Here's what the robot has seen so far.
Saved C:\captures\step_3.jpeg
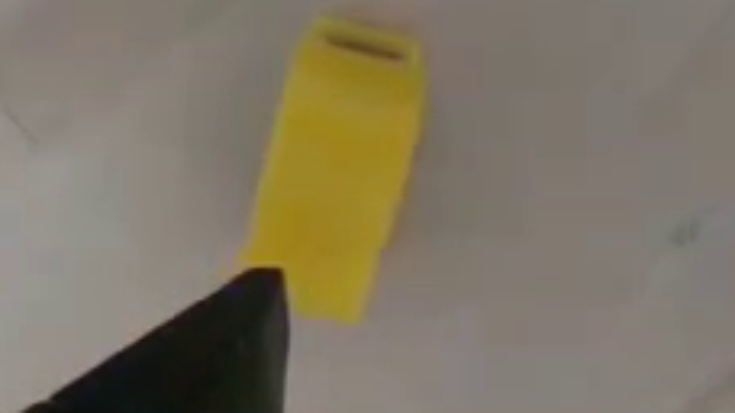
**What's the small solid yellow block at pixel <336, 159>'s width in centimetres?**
1.7

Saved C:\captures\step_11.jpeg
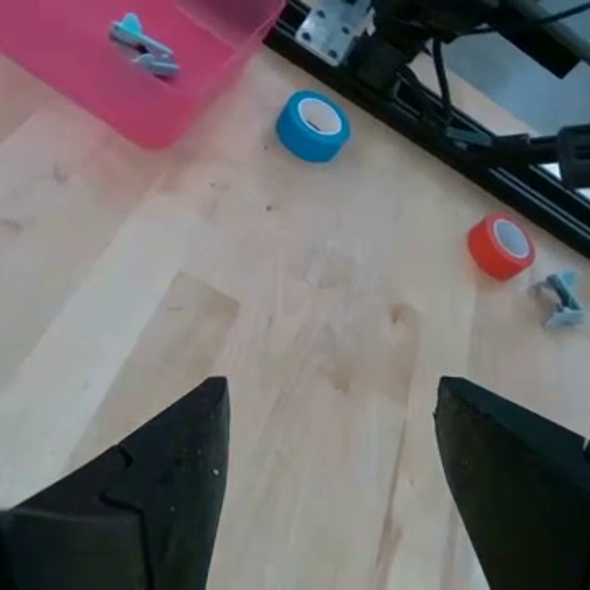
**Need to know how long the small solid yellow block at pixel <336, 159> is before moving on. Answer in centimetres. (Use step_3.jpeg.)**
3.9

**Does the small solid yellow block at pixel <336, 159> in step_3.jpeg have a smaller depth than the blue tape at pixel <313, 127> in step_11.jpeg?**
yep

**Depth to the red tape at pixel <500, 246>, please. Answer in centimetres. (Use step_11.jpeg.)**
48.2

